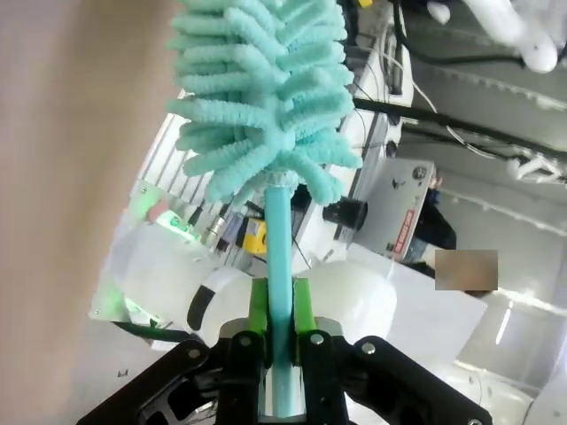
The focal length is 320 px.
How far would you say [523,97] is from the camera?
230.3cm

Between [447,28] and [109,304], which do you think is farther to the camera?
[447,28]

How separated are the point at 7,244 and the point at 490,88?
3407mm

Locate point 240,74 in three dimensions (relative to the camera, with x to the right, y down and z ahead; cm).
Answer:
(-1.5, -4.8, 10.1)

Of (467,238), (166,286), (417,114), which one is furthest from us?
(467,238)

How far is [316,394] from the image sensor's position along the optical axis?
0.08 metres

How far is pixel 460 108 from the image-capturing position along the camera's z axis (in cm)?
255.9

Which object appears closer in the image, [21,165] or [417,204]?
[21,165]

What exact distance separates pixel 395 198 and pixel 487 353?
6.678 ft

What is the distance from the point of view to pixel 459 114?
2554mm

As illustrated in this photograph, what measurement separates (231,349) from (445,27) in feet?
12.74

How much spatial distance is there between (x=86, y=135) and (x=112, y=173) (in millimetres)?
50

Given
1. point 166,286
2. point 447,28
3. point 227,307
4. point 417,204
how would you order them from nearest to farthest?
point 227,307
point 166,286
point 417,204
point 447,28

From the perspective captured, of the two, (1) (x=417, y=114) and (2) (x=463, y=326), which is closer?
(1) (x=417, y=114)

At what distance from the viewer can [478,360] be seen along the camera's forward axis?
211.2cm

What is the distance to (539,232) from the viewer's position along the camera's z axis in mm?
2094

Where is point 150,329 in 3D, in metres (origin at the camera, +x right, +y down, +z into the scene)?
(-0.228, 0.192, 0.494)

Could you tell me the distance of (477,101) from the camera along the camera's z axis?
8.192ft

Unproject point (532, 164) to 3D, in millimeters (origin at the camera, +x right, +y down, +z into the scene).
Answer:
(1020, -217, 1026)

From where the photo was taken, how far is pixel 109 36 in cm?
22.6

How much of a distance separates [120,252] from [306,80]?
0.46m

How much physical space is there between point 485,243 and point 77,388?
2.96 metres

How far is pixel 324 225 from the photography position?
88.0 centimetres
